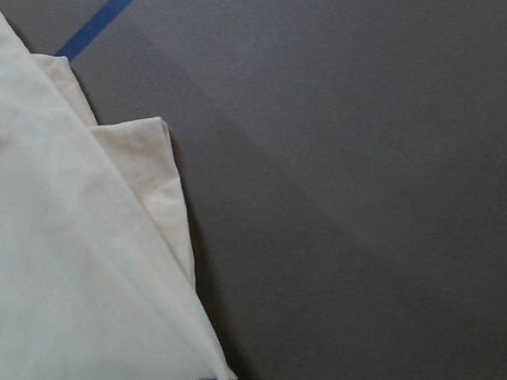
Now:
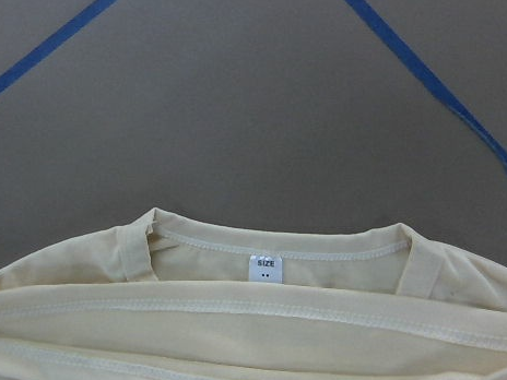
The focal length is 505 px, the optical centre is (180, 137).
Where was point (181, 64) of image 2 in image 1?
[238, 69]
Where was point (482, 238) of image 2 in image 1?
out of view
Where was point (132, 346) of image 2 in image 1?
out of view
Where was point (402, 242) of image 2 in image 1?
out of view
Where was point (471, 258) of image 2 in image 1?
out of view
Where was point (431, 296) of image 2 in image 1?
out of view
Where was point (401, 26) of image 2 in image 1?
out of view
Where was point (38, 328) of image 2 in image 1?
out of view
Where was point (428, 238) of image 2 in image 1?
out of view
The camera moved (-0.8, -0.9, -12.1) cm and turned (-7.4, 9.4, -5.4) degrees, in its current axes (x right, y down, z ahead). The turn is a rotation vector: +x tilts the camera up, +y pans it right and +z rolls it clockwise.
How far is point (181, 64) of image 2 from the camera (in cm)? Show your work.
In image 1: (238, 69)
Lens distortion: small
With the camera's turn undone = (238, 69) rotated by (7.4, -9.4, 5.4) degrees = (165, 4)
Disparity in y = 4 − 64 = -60 px
Pixels from centre = 4 − 137 = -133 px
Depth = (focal length × move down − pixels from centre × move ahead) ÷ disparity = (505 × (-0.9) − (-133) × (-12.1)) ÷ (-60) = (-454.5 − 1609.3) ÷ (-60) = -2063.8 ÷ (-60) = 34.4 cm
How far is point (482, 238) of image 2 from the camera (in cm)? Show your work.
In image 1: out of view, so can't triangulate
Estimated depth ≈ 30.5 cm
